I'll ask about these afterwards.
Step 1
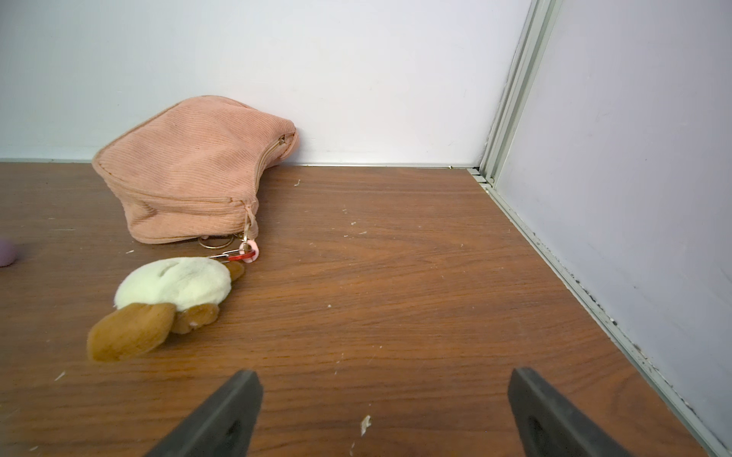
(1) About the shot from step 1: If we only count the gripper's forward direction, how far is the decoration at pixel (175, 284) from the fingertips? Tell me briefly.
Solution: The decoration at pixel (175, 284): 3.9 inches.
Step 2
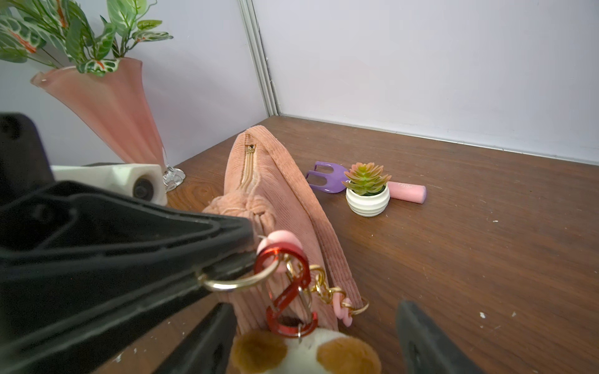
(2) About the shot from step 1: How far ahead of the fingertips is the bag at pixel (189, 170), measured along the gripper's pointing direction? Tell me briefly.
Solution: Looks like 8.8 inches.
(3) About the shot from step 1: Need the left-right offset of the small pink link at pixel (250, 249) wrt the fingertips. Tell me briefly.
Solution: 5.8 inches to the left, approximately.
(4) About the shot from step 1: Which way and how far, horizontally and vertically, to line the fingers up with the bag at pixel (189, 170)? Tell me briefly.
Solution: You'd go 8.5 inches to the left and 0.6 inches up.
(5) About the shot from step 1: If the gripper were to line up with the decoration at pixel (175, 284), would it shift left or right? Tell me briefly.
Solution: Left, as far as I can tell.
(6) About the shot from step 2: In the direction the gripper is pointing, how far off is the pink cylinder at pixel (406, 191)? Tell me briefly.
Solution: About 9.0 inches.
